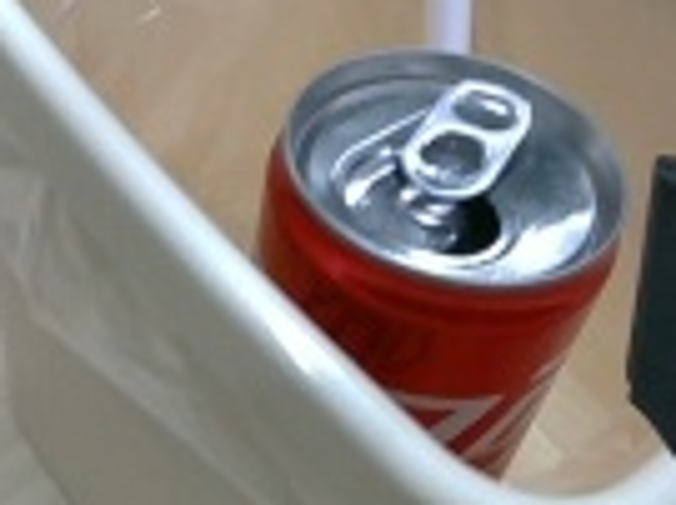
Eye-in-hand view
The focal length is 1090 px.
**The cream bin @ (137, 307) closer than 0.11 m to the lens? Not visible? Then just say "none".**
no

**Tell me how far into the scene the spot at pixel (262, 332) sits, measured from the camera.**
0.153 m

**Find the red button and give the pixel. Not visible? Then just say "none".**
none

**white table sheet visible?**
no

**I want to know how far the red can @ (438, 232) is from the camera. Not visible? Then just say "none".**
0.165 m

